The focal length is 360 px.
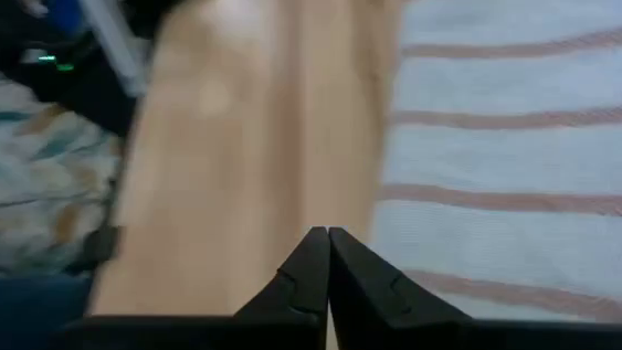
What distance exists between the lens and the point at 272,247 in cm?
18.0

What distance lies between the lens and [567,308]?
0.109m

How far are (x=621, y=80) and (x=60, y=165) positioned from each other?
2311mm

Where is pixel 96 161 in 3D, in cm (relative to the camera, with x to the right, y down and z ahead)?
(-126.4, -7.8, 202.8)

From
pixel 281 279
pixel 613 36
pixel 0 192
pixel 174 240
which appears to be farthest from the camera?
pixel 0 192

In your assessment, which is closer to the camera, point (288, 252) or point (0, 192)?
point (288, 252)

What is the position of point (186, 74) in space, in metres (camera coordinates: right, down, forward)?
(-0.109, -0.087, 0.305)

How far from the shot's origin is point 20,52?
1.547 ft

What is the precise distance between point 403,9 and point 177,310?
0.210 m

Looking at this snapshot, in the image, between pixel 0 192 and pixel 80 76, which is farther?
pixel 0 192

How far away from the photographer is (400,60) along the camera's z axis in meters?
0.180

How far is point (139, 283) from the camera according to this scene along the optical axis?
22.9cm

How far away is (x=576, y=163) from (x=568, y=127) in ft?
0.046

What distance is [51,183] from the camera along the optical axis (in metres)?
1.850

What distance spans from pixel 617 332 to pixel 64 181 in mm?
2331

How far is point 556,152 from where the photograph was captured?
0.417 ft

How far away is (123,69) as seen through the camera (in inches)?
13.68

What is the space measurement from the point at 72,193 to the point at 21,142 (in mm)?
354

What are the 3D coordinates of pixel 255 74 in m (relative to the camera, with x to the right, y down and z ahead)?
(-0.039, -0.070, 0.246)

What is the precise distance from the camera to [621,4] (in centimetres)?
13.4

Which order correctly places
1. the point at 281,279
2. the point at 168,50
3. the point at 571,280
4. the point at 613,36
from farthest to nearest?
the point at 168,50, the point at 613,36, the point at 571,280, the point at 281,279

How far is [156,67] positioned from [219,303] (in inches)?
10.23

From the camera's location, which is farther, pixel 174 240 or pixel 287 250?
pixel 174 240
